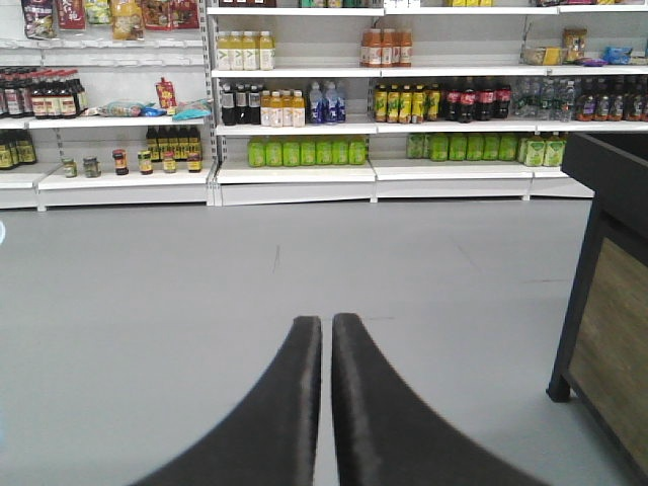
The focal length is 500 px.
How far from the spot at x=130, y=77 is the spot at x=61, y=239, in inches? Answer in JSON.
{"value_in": 41.1}

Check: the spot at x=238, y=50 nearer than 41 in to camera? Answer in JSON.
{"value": false}

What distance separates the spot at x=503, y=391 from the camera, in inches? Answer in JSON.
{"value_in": 57.2}

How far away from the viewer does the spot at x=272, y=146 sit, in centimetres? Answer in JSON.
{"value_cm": 286.5}

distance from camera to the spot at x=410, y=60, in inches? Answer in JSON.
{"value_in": 110.8}

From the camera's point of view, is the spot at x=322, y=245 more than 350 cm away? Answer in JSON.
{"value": false}

